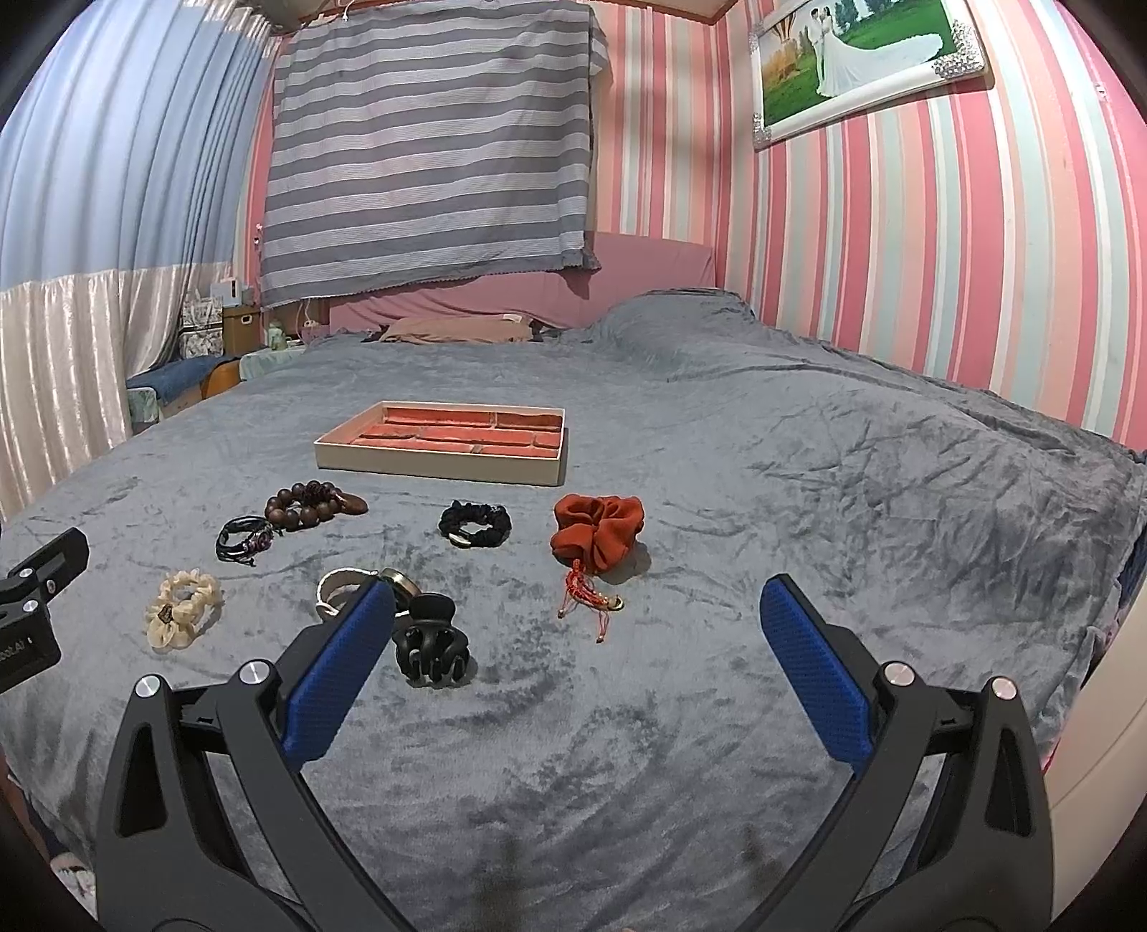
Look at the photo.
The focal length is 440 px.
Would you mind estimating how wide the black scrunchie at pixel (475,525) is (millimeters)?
about 69 millimeters
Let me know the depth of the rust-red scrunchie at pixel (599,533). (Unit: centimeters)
about 35.9 centimeters
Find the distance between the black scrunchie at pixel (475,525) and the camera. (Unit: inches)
about 17.0 inches
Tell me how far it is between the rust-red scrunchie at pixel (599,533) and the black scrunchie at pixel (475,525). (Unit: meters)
about 0.140 meters
